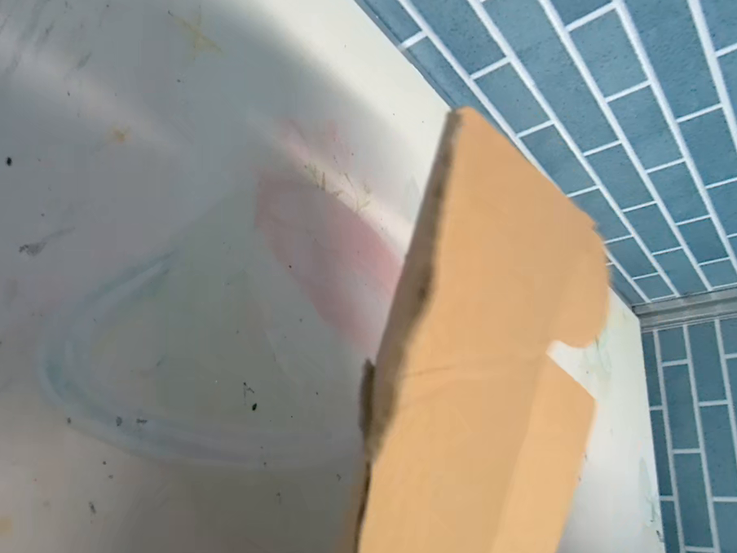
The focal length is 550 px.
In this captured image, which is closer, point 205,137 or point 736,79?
point 205,137

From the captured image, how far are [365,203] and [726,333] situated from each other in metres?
0.740

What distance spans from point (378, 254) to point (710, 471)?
710mm

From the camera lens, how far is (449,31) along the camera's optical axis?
1.525ft

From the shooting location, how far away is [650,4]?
436 mm

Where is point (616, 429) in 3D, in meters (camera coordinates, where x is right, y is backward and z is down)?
(0.293, -0.667, 0.174)

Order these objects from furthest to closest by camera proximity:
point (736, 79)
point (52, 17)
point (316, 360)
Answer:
point (736, 79) → point (316, 360) → point (52, 17)

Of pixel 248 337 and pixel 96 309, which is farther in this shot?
pixel 248 337

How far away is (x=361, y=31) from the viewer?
1.292 feet

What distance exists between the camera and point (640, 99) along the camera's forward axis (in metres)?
0.519

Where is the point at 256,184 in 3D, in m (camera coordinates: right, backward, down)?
(-0.059, -0.282, -0.043)

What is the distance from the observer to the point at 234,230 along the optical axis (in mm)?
263

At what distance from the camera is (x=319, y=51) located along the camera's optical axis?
348 mm

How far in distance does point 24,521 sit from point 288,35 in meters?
0.268

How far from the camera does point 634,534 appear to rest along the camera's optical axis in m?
0.646

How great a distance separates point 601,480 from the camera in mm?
595

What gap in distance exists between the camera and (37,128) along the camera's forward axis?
0.199 m

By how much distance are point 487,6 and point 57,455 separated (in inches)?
16.29

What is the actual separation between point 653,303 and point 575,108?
19.07 inches

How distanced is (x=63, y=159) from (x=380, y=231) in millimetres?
201

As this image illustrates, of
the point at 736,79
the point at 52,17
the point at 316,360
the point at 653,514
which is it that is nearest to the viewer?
the point at 52,17

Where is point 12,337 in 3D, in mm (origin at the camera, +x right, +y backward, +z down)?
(-121, -176, 19)

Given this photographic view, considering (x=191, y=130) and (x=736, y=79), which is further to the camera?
(x=736, y=79)
